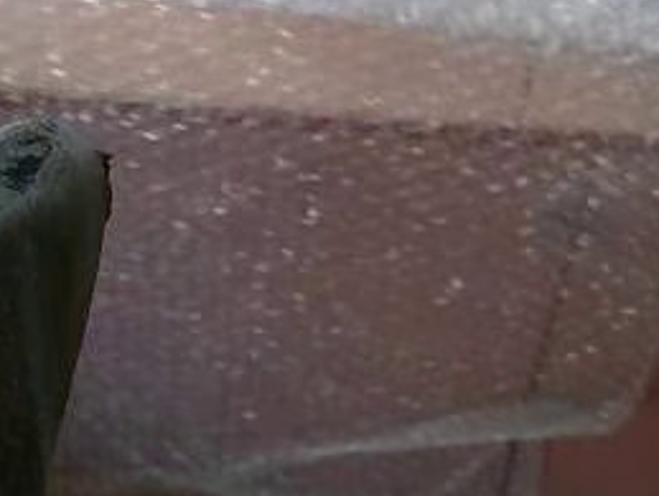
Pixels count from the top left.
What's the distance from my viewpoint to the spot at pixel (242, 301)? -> 19.4 inches
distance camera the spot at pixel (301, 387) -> 21.2 inches
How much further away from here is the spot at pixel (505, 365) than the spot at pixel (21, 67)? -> 4.6 inches
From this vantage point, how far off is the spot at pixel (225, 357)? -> 20.7 inches
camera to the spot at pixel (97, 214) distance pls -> 3.8 inches
